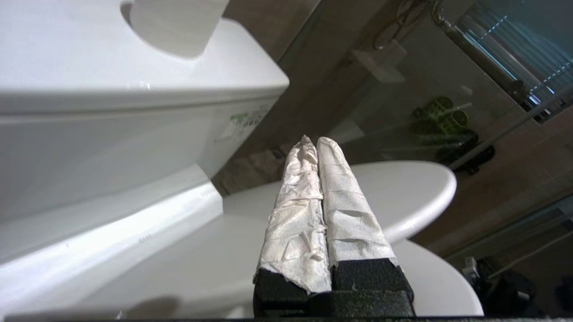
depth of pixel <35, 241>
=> 39.1 cm
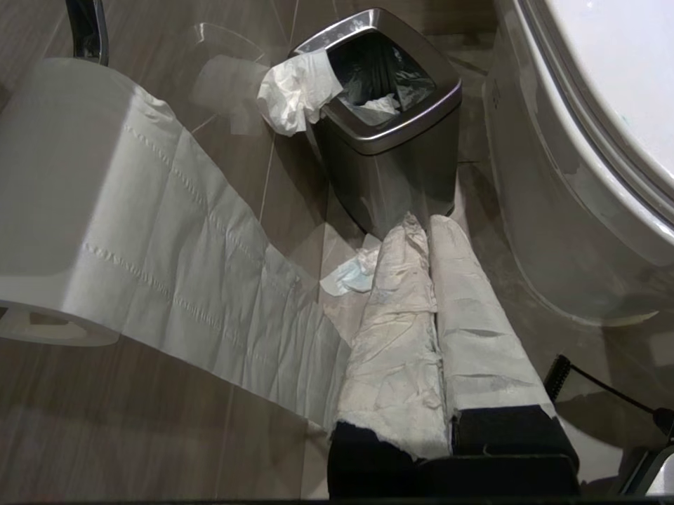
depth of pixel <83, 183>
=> 17.2 cm
